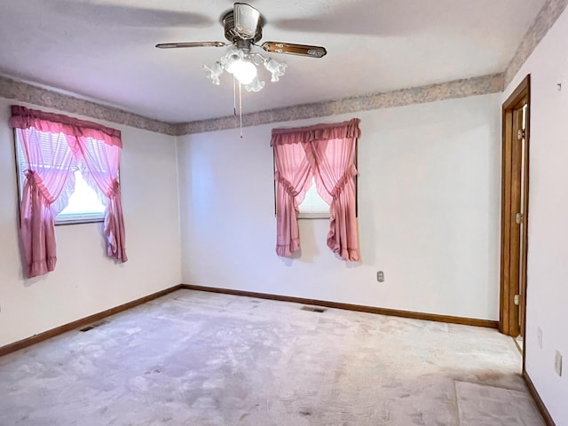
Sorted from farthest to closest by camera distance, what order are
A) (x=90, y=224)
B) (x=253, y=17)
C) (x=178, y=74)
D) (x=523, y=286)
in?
(x=90, y=224)
(x=178, y=74)
(x=523, y=286)
(x=253, y=17)

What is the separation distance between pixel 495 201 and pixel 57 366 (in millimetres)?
4146

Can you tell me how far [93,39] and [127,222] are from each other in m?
2.32

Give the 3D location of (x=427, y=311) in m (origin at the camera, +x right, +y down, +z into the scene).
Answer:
(1.53, 1.06, 3.41)

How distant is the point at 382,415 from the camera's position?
193 centimetres

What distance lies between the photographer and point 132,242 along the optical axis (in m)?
4.06

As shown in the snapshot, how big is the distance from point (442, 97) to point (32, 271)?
4289mm

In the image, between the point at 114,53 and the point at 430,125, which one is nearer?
the point at 114,53

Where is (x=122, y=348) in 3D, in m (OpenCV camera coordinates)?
(-1.45, 1.22, 2.88)

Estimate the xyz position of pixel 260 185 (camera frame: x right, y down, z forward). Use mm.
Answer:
(-308, -355, 4184)

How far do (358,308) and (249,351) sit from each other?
1.49 m

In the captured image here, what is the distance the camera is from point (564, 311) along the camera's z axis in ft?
5.35

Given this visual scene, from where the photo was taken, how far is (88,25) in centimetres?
201

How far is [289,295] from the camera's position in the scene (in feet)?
13.4

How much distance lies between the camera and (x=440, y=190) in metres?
3.28

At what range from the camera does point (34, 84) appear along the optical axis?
9.85ft

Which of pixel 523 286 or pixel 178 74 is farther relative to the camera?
pixel 178 74

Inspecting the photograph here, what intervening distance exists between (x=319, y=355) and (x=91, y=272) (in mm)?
2655

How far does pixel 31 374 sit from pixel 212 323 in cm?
152

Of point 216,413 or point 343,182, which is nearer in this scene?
point 216,413

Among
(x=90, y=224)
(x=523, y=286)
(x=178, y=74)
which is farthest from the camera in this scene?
(x=90, y=224)

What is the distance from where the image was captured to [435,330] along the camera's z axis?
3.13m

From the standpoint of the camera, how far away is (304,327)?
10.7 ft
